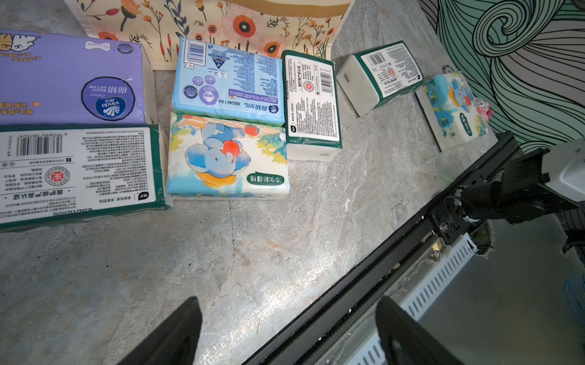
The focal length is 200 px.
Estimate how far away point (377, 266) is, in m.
0.339
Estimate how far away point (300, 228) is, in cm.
31.3
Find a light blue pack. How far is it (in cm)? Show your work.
Position in the image: (228, 81)
Edge pixels: (175, 74), (283, 89)
Size in the image = √((283 - 175)² + (89 - 74)²) = 109 px
Physical size ≈ 13.3 cm
Depth = focal length · physical size / size in the image = 200 · 13.3 / 109 = 24.4 cm
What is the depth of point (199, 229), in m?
0.270
